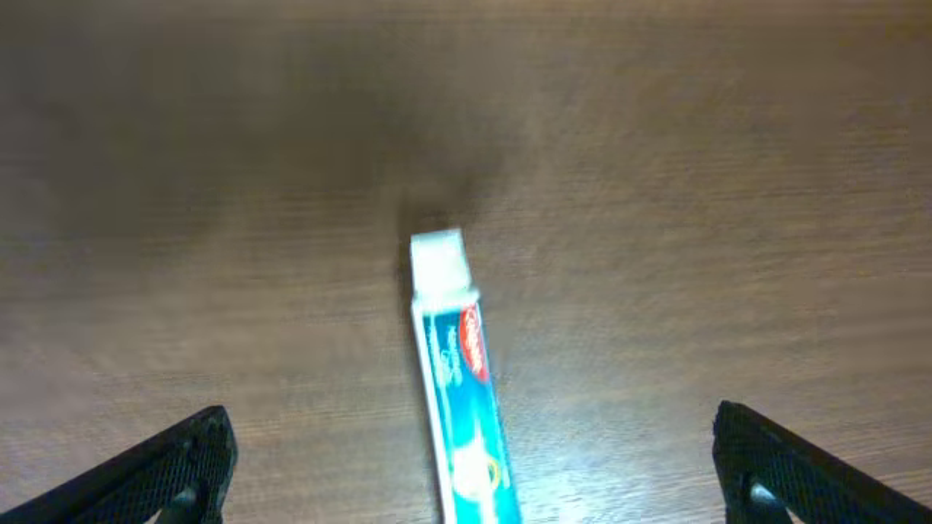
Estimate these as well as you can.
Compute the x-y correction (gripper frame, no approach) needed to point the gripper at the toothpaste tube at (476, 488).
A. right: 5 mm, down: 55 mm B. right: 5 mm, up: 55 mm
A
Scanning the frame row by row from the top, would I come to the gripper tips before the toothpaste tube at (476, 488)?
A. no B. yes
B
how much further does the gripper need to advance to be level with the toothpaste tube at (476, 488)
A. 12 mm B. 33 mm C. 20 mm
B
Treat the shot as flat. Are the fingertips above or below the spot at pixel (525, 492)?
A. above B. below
A
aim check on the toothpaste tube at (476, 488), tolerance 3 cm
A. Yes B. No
B
